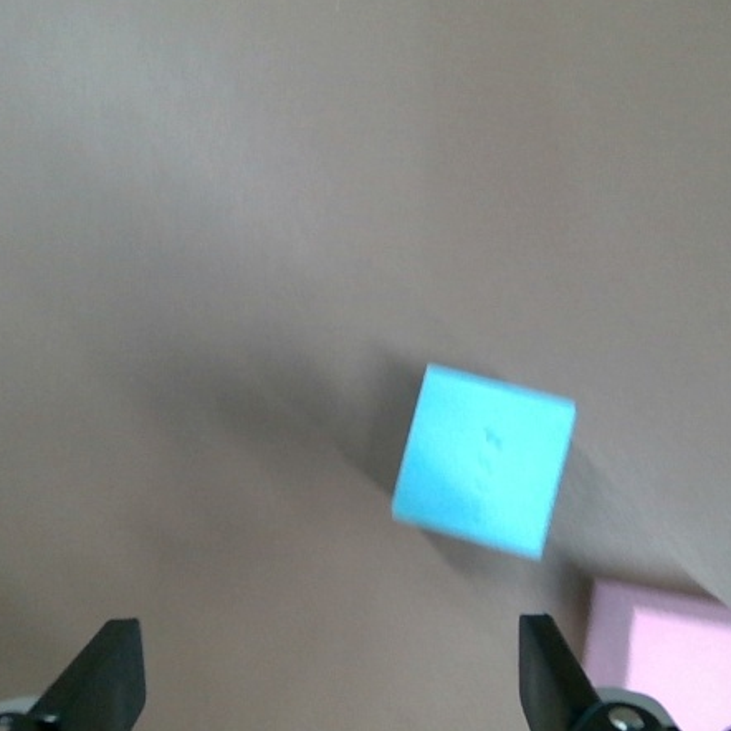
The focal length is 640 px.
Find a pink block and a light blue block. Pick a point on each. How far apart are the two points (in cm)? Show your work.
Pink block: at (718, 668), depth: about 23.0 cm
Light blue block: at (487, 450), depth: about 24.1 cm
Offset across the image: about 11.3 cm
Depth offset = 24.1 - 23.0 = 1.1 cm
Straight-line distance = sqrt(offset across the image^2 + depth offset^2) = sqrt(11.3^2 + 1.1^2) = 11.4 cm
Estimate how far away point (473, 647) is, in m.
0.292
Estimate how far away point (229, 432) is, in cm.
31.3
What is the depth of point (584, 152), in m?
0.309
